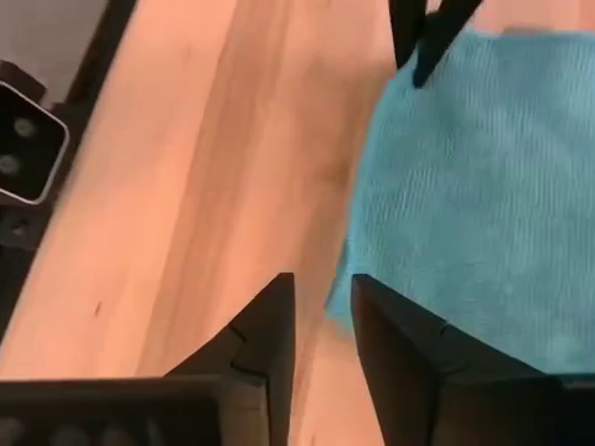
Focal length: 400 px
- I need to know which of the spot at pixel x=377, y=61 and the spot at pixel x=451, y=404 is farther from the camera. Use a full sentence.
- Between the spot at pixel x=377, y=61 and the spot at pixel x=451, y=404, the greater distance from the camera belongs to the spot at pixel x=377, y=61.
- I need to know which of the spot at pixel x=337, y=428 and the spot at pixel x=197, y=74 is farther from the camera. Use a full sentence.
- Between the spot at pixel x=337, y=428 and the spot at pixel x=197, y=74, the greater distance from the camera belongs to the spot at pixel x=197, y=74.
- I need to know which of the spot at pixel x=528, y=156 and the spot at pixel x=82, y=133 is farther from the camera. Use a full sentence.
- Between the spot at pixel x=528, y=156 and the spot at pixel x=82, y=133, the greater distance from the camera belongs to the spot at pixel x=82, y=133.
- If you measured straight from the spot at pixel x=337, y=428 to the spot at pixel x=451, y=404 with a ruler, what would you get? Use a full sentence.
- Going straight from the spot at pixel x=337, y=428 to the spot at pixel x=451, y=404 covers 101 millimeters.
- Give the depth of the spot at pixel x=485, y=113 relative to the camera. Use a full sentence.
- The estimated depth of the spot at pixel x=485, y=113 from the camera is 168 millimeters.
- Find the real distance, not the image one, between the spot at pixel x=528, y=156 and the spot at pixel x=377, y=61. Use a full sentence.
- The direct distance between the spot at pixel x=528, y=156 and the spot at pixel x=377, y=61 works out to 81 millimeters.
